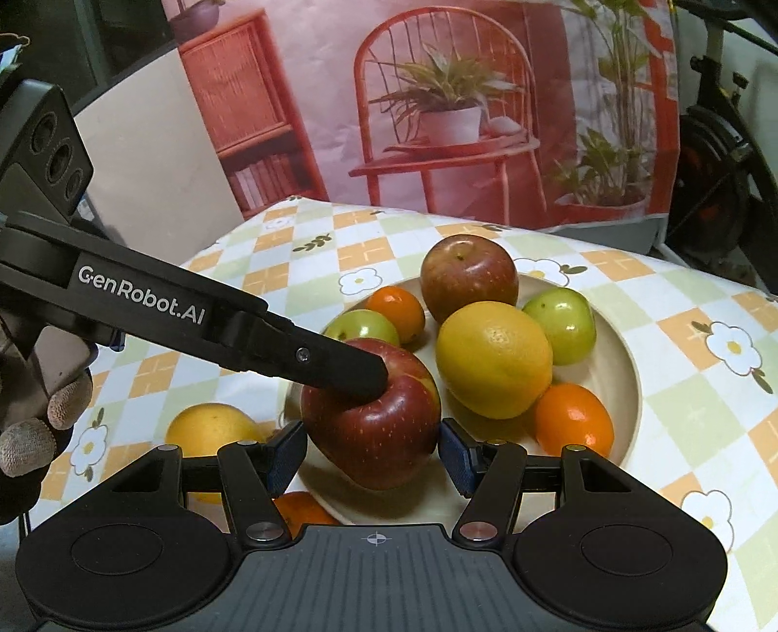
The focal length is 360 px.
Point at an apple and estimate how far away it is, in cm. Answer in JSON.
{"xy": [374, 428], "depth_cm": 12.2}
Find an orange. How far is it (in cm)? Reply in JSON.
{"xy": [301, 510], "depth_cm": 14.6}
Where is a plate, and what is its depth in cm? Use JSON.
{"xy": [627, 389], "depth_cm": 15.4}
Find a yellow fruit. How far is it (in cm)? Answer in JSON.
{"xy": [209, 428], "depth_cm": 16.5}
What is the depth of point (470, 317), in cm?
17.1
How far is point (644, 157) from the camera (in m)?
0.704
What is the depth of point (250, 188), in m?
0.756
